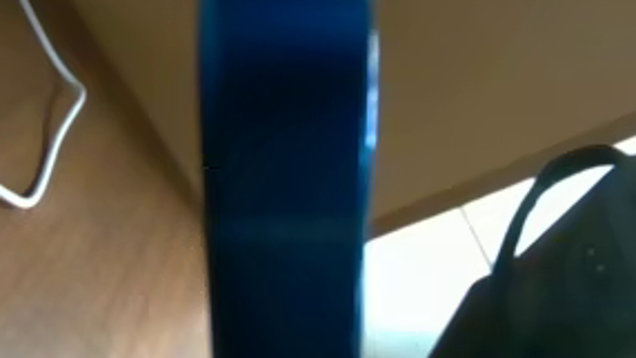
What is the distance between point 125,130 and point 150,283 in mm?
218

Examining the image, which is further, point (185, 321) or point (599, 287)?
point (185, 321)

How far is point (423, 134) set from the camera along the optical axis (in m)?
0.94

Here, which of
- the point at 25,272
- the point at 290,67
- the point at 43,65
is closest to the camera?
the point at 290,67

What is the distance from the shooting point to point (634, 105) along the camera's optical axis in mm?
907

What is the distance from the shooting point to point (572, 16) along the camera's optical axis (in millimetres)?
873

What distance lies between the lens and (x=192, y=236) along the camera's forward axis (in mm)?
951

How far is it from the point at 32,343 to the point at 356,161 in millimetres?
578

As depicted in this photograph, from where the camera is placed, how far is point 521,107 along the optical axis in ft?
3.01

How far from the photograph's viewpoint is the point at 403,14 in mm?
884

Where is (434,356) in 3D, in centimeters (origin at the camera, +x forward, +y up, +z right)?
(25.7, -6.3, 4.1)

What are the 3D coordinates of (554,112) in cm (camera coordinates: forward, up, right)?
(91.6, 8.3, 29.5)

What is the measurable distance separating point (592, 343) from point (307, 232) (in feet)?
0.58

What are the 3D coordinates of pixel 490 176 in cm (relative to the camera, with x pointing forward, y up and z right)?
(95.3, 0.2, 22.4)

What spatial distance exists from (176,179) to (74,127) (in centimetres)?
21.6

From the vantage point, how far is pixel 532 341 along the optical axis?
22.6cm

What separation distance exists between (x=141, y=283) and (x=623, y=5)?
2.107 ft

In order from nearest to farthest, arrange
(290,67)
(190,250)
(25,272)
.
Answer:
1. (290,67)
2. (25,272)
3. (190,250)

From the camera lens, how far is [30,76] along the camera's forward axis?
74.1cm

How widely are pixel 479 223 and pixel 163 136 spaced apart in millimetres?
2013

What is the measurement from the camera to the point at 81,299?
655mm

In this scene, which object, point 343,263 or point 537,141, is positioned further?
point 537,141

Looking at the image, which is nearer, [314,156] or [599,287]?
[314,156]
